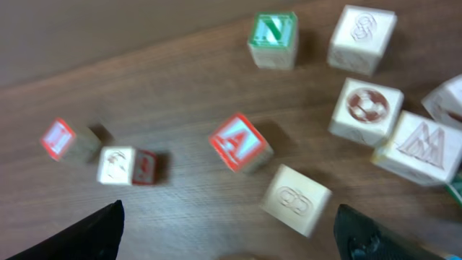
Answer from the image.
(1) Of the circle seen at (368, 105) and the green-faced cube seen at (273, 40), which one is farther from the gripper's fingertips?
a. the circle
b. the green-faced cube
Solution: b
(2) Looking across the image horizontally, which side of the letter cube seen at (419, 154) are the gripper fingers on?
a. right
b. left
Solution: b
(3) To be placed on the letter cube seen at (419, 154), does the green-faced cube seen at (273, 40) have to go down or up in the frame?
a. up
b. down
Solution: b
